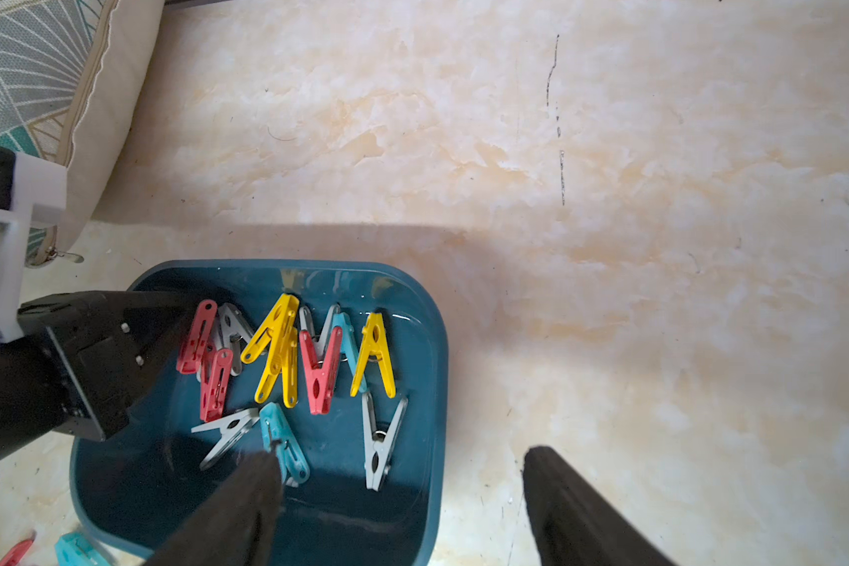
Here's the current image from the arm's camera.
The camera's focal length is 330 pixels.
1. How far is the patterned pillow located at [4, 47] in front of your fingers, counting only the gripper's forward direction?
A) 0.12 m B) 0.24 m
B) 0.24 m
2. how much left or right till im lined up with the patterned pillow located at [4, 47]
A) right 0.30 m B) left 0.30 m
B) left 0.30 m
3. Which way in the onboard image, up or down, gets the tool pointing at the patterned pillow located at [4, 47]?
A) up B) down
A) up
